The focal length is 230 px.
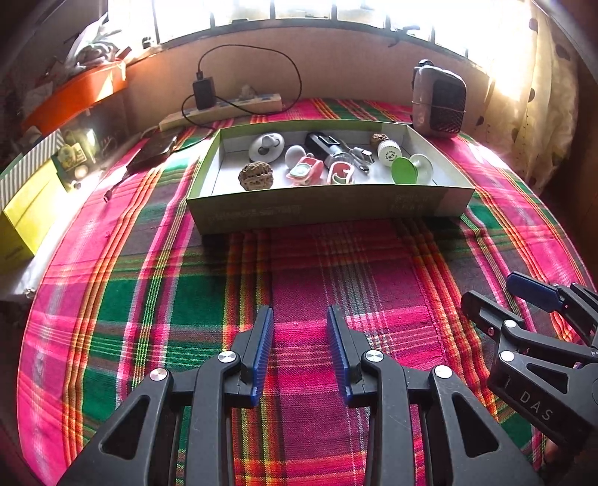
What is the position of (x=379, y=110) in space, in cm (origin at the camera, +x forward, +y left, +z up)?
(41.6, -17.9, 31.9)

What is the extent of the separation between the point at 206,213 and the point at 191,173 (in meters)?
0.12

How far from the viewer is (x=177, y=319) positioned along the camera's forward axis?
0.13 meters

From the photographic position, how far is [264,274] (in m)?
0.15

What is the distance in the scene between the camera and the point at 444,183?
20.0 cm

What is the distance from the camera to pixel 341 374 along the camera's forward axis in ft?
0.25

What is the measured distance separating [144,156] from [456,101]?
511 millimetres

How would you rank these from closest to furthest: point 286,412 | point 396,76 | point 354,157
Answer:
1. point 286,412
2. point 354,157
3. point 396,76

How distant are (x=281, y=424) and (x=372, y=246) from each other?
12.9cm

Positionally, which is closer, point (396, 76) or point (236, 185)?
point (236, 185)

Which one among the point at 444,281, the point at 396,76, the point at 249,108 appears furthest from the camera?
the point at 396,76

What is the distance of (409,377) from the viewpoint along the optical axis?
0.07m

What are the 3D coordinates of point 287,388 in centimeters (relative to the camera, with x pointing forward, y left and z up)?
(10.2, 0.6, -6.8)

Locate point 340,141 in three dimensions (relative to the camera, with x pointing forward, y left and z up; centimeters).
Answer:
(24.1, -4.8, 13.1)

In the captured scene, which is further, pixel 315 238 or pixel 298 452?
pixel 315 238

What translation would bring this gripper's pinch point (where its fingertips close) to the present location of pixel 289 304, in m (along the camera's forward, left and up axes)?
(0.004, 0.005, 0.005)

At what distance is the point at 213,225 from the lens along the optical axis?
0.16m

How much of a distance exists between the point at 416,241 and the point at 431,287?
0.04 meters

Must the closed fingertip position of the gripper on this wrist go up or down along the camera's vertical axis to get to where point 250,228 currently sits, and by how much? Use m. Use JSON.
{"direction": "up", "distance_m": 0.054}

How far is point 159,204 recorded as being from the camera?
0.665 feet

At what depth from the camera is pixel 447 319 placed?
122mm

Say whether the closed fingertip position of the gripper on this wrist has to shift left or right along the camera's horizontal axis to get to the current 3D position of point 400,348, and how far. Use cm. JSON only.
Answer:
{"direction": "right", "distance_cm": 5.7}

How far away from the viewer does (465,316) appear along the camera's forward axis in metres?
0.12

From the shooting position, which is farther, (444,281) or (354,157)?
(354,157)

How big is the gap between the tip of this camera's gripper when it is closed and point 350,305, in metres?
0.03

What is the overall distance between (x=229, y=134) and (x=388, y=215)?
0.20m

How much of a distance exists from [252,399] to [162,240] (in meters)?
0.16
